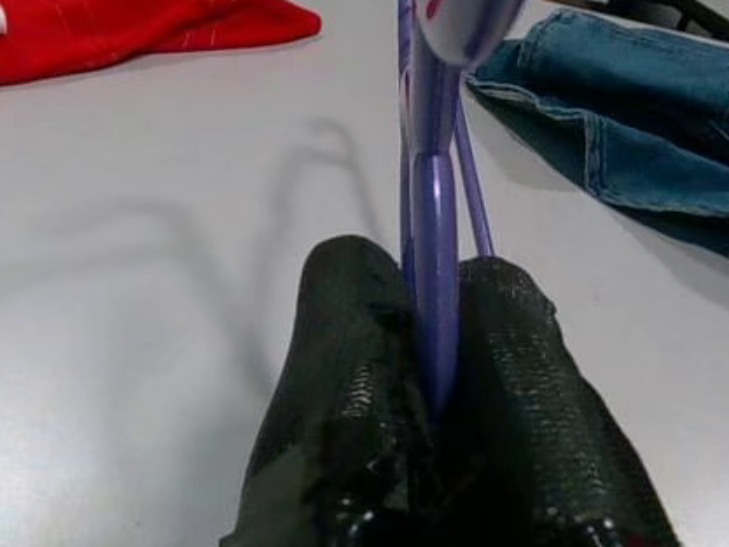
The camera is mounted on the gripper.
> Which has the larger distance to the camera, pixel (541, 346) or pixel (28, 233)?
pixel (28, 233)
> Range to pixel (123, 16) (centimeters)?
around 35.3 cm
> how far away is pixel (361, 126) from the camera in this shot
[centimeters]
around 34.9 cm
> For this image, determine the depth of pixel (187, 493). [centimeters]
around 16.5 cm
> What's the depth of pixel (170, 282) in this frame (centimeters)?
around 22.3 cm
> Please tell me the depth of pixel (65, 317) as seen from the camera. [centimeters]
around 20.0 cm
